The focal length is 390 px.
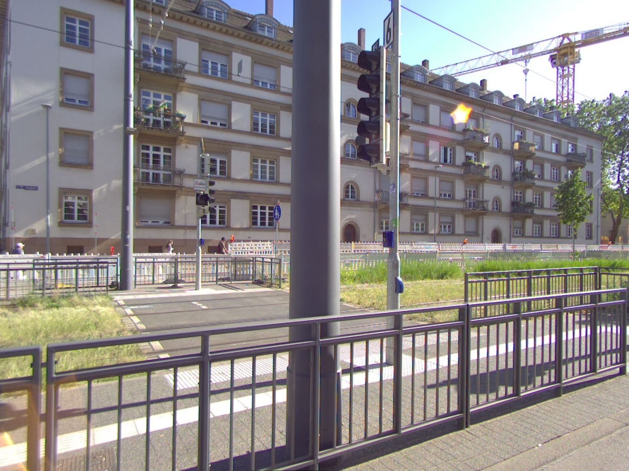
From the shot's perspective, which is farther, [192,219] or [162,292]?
[192,219]

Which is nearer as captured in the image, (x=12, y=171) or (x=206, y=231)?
(x=12, y=171)

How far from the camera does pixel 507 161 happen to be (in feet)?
138

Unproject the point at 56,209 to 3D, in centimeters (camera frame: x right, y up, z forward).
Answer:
(-1398, 136, 2039)

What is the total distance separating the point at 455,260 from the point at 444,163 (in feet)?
60.5

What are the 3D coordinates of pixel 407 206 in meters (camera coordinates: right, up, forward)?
(8.13, 2.44, 34.47)

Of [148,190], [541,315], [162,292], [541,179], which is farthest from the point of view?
[541,179]

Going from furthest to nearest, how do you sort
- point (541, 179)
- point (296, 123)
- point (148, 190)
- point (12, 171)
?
point (541, 179) → point (148, 190) → point (12, 171) → point (296, 123)

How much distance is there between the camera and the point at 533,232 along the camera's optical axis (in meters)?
45.2

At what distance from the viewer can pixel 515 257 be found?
23797 millimetres

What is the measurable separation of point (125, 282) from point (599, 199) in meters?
67.5

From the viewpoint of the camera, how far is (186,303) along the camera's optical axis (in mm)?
9057

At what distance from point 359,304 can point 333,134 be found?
703cm

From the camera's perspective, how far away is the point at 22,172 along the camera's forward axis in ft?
64.3

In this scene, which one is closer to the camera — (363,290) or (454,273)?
(363,290)

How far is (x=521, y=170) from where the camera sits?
42.2 metres

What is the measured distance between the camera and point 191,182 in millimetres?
11976

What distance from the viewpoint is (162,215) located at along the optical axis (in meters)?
23.5

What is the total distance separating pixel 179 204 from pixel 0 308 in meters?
16.7

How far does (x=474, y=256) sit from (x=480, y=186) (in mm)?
20372

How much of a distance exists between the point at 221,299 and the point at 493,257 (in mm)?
14116

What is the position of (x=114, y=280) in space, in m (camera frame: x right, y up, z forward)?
(-7.09, -1.55, 13.43)

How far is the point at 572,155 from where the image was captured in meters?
47.9
